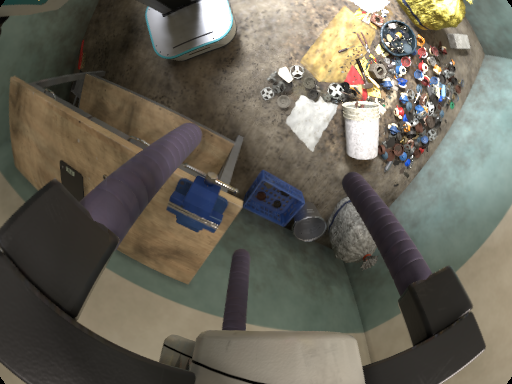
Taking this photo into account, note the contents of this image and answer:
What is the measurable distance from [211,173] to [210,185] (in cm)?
3.1

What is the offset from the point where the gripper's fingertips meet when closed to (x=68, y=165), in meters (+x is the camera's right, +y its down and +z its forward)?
(-0.768, -0.110, 0.360)

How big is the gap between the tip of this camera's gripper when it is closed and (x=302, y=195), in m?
1.426

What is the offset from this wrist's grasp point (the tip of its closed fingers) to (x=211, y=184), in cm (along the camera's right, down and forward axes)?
(-12.1, -2.1, 34.5)

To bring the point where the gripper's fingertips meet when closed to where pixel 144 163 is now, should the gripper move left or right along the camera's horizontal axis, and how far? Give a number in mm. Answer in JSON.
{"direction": "left", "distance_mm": 43}

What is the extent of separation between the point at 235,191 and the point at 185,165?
149 millimetres

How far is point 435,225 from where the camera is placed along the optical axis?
1.073 m

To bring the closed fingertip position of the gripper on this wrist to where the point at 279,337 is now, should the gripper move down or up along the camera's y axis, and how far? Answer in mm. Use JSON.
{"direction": "down", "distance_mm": 29}

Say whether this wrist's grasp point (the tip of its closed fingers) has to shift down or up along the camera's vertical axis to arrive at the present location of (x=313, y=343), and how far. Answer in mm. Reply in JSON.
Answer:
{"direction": "down", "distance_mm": 31}

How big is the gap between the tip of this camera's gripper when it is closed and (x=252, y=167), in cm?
135.7

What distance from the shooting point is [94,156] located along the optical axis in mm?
502

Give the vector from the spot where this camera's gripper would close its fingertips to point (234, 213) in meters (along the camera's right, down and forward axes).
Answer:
(-0.074, 0.067, 0.468)

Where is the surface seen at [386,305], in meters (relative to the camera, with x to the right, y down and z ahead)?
(1.118, 0.973, 1.156)

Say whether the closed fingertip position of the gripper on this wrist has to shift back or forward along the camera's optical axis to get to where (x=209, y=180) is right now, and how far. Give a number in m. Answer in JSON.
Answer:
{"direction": "forward", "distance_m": 0.336}

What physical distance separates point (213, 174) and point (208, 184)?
0.096ft

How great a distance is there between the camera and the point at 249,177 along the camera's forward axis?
1532mm

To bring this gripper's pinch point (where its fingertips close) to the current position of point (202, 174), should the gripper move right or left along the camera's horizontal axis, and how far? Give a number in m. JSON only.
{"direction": "left", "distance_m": 0.144}

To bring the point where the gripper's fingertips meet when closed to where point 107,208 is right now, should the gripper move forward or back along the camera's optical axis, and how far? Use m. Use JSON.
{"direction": "back", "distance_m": 0.103}

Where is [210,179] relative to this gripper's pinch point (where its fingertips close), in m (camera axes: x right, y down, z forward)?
(-0.121, -0.034, 0.334)

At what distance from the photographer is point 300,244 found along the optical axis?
1738mm
